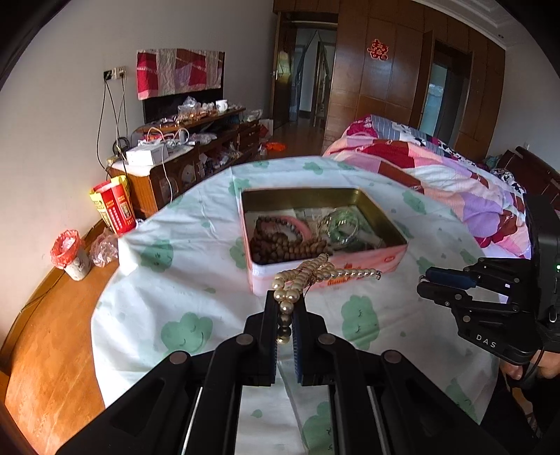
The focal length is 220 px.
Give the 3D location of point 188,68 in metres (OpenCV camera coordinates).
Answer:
(-0.689, -1.272, 1.083)

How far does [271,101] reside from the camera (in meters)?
2.755

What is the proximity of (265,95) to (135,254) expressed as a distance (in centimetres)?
314.2

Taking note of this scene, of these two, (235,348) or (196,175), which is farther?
(196,175)

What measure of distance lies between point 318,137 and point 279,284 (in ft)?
11.617

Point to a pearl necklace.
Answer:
[308, 276]

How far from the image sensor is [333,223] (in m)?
0.293

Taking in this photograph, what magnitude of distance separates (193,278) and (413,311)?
0.847ft

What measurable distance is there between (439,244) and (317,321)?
33.8 cm

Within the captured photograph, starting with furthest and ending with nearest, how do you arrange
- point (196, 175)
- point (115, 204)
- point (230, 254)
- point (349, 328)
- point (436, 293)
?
point (196, 175), point (115, 204), point (230, 254), point (349, 328), point (436, 293)

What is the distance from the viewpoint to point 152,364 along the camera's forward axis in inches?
5.39

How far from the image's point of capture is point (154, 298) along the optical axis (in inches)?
7.30

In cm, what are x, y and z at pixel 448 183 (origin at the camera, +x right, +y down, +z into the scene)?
(62.8, -21.7, 61.3)

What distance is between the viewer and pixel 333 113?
2.670 m

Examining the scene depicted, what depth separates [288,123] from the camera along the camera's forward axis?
3.649 metres

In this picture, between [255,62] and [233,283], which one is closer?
[233,283]

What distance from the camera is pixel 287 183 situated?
0.405 m

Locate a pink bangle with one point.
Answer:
[297,224]

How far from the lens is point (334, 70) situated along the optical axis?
223.7 cm
